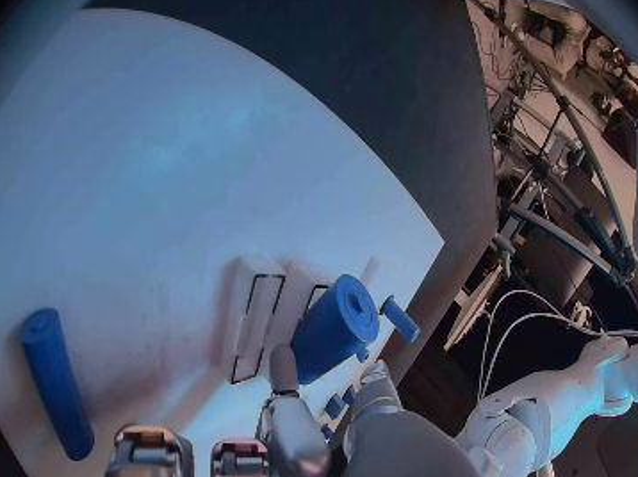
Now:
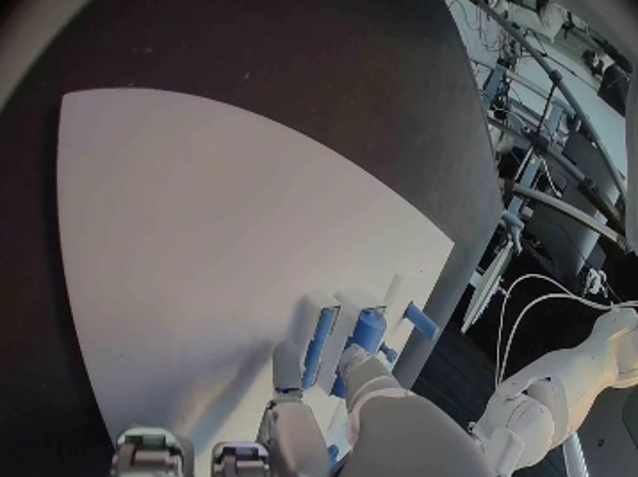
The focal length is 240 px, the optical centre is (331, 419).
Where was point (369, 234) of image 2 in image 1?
[343, 198]
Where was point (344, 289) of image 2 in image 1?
[308, 259]
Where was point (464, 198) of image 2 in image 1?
[458, 197]
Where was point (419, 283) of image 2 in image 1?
[401, 278]
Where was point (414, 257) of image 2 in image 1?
[397, 245]
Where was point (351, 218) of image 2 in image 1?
[320, 170]
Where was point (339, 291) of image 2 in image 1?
[301, 259]
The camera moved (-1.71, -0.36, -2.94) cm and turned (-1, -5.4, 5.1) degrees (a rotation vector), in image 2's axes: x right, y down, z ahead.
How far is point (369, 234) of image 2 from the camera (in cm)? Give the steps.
In image 1: (343, 198)
Lens distortion: too large to triangulate
Depth by eye ≈ 14.0 cm
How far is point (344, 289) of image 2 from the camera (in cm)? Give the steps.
In image 1: (308, 259)
Lens distortion: too large to triangulate
Depth by eye ≈ 15.6 cm
